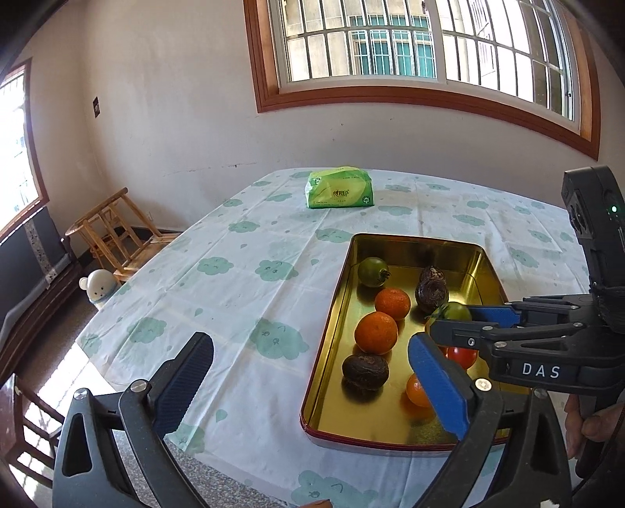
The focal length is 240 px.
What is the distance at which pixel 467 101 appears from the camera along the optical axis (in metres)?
0.556

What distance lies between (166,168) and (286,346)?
1.584 metres

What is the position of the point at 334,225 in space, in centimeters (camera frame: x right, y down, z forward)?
(4.0, -7.0, 41.6)

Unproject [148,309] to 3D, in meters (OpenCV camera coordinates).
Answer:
(-0.238, 0.064, 0.290)

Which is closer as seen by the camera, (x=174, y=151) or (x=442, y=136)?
(x=442, y=136)

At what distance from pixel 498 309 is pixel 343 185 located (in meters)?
0.373

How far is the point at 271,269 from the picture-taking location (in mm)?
336

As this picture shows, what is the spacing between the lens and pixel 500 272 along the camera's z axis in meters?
0.277

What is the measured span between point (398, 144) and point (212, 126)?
2.933 ft

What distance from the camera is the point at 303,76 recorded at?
899 mm

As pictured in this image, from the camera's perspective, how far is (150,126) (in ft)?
3.670

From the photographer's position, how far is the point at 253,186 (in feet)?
2.132

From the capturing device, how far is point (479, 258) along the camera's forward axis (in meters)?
0.251

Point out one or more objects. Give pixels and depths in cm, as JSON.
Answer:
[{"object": "table", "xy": [242, 297], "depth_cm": 29.5}, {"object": "green tissue pack", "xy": [339, 188], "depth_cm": 45.4}]

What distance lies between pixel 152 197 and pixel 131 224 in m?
0.558

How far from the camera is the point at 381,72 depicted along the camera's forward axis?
77.0 cm

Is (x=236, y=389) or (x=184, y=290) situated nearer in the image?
(x=236, y=389)

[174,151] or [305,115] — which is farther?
[174,151]
